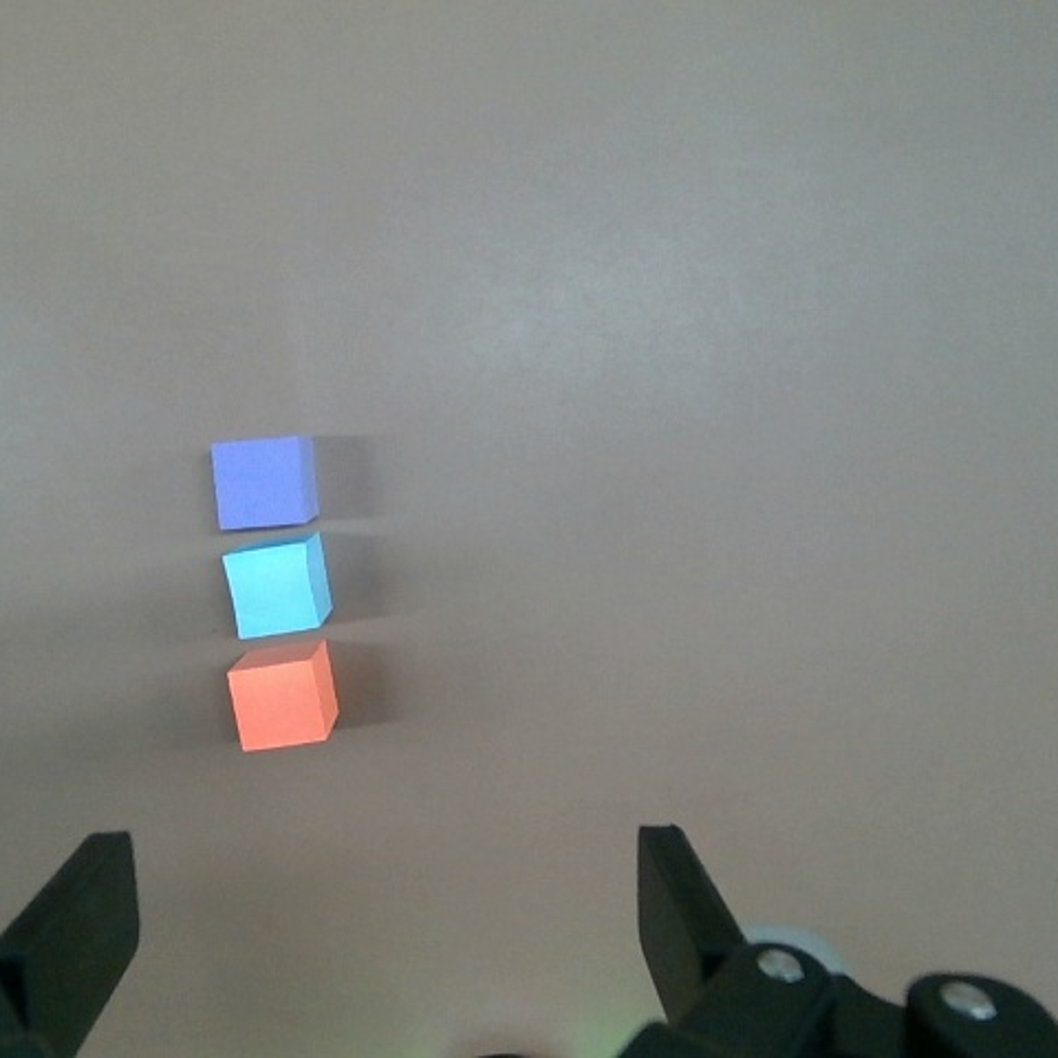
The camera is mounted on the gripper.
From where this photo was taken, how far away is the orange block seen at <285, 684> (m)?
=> 0.61
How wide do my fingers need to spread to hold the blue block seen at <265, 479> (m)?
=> 0.07
